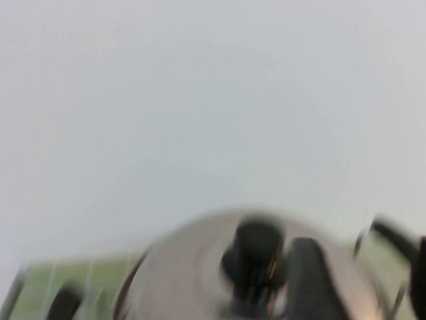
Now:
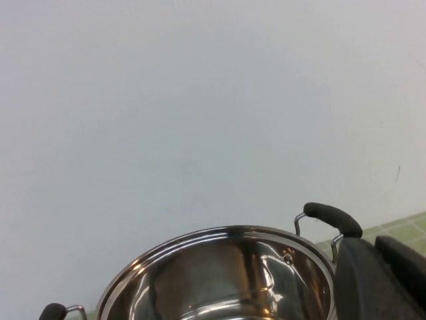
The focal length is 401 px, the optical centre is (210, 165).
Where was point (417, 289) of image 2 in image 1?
on the gripper
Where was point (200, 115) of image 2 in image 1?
[263, 81]
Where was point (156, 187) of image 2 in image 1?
[195, 152]
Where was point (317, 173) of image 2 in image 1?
[376, 167]
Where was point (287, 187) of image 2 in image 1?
[338, 176]
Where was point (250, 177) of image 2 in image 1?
[301, 159]
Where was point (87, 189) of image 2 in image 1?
[121, 141]
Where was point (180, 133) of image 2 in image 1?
[236, 98]
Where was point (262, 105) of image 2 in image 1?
[338, 81]
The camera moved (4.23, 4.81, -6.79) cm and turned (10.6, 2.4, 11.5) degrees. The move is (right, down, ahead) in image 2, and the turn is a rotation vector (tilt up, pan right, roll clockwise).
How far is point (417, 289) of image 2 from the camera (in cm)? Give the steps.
In image 1: it moves with the camera, so can't triangulate
Depth ≈ 8.6 cm
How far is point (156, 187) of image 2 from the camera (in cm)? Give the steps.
In image 1: (195, 152)
Lens distortion: small
Corrected for the turn = (195, 152) rotated by (-10.6, -2.4, -11.5) degrees = (183, 231)
Disparity in y = 231 - 187 = 44 px
Pixels from centre = 231 - 165 = 66 px
Depth = (focal length × move down - pixels from centre × move ahead) / disparity = (401 × 4.81 - 66 × (-6.79)) / 44 = (1928.81 - (-448.14)) / 44 = 2376.95 / 44 = 54.0 cm
